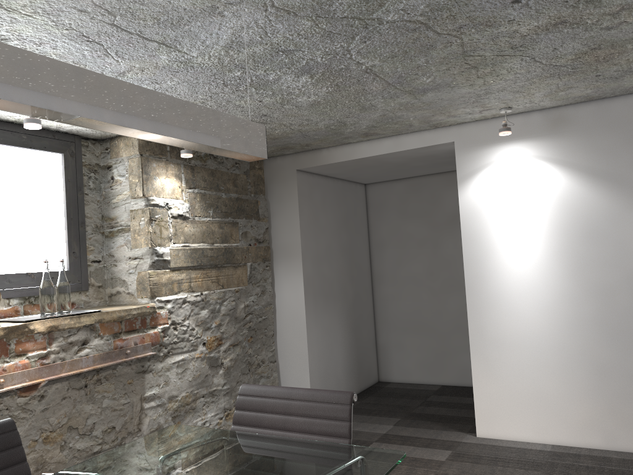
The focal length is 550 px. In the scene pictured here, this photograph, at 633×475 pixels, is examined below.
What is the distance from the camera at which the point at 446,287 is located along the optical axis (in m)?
5.22

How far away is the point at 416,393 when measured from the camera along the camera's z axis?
4.99m

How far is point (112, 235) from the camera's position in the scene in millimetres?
3527

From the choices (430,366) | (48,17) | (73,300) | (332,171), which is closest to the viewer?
(48,17)

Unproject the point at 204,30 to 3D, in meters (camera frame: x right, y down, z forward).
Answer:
(-0.41, -0.76, 2.02)

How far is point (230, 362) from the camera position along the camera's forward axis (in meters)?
3.93

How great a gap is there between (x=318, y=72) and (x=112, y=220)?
5.76ft

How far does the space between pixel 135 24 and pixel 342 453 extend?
5.22 ft

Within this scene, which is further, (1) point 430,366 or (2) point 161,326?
(1) point 430,366

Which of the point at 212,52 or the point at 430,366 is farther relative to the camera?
the point at 430,366

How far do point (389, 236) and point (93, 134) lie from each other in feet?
9.96

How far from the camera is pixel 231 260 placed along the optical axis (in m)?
4.05

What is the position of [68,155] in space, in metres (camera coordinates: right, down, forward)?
(-1.51, -0.50, 3.34)

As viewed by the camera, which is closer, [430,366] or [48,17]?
[48,17]

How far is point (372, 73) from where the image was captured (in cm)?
263

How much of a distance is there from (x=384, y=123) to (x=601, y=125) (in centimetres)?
133

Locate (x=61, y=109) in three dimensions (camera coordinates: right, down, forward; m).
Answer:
(-0.54, -0.27, 1.16)

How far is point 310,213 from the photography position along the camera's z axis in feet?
15.0

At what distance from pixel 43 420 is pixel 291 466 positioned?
1737mm

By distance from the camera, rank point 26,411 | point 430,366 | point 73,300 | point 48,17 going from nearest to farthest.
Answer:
point 48,17 → point 26,411 → point 73,300 → point 430,366

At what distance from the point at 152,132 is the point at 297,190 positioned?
3069 millimetres

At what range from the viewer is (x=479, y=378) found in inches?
147

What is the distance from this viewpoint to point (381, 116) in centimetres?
346
